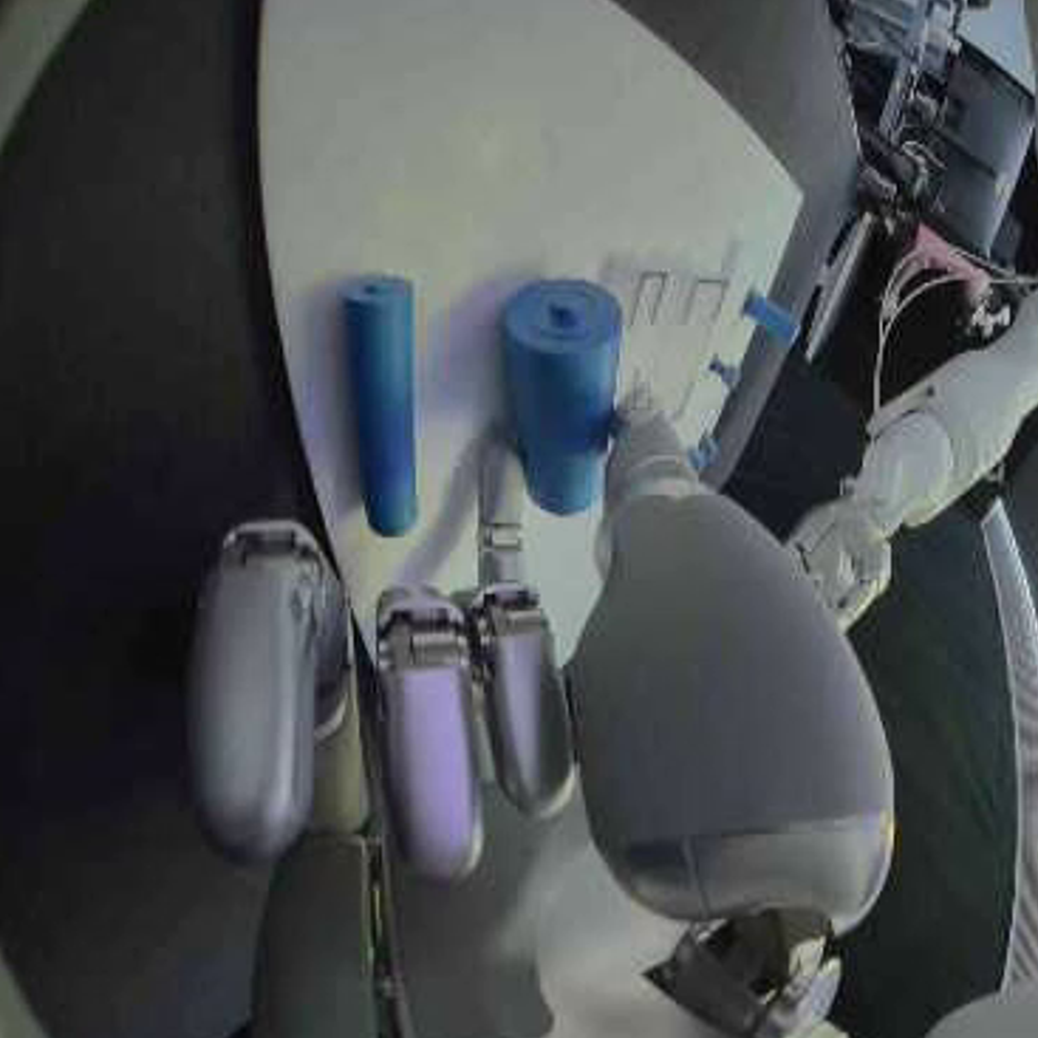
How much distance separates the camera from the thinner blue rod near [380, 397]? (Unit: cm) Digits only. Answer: 7.3
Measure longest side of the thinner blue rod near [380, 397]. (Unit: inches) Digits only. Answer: 2.0
